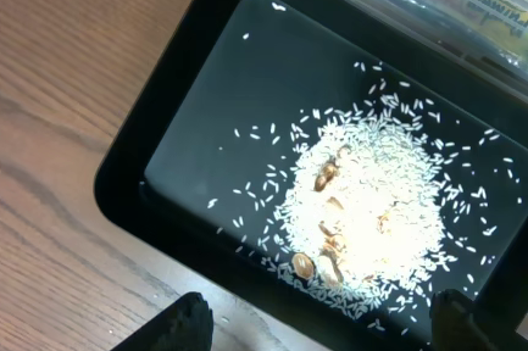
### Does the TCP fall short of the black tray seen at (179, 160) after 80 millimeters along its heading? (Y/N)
Y

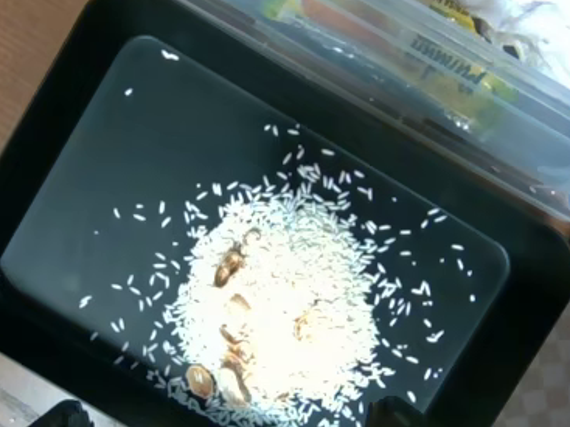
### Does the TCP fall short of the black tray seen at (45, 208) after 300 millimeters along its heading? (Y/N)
N

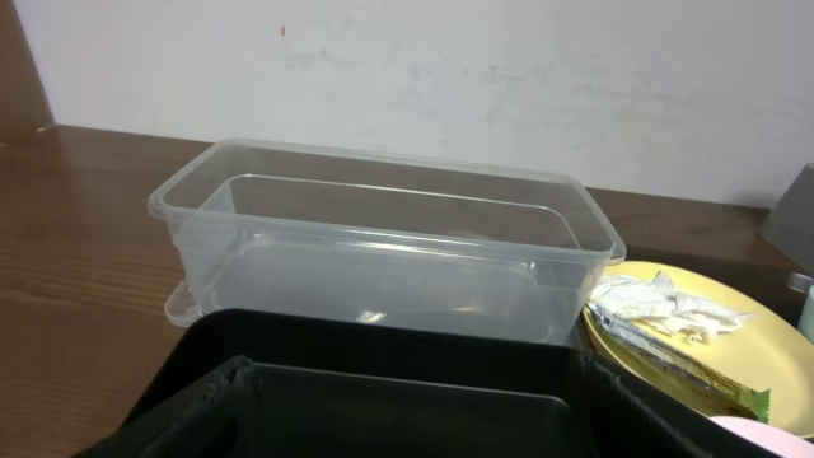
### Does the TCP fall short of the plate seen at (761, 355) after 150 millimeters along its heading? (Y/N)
Y

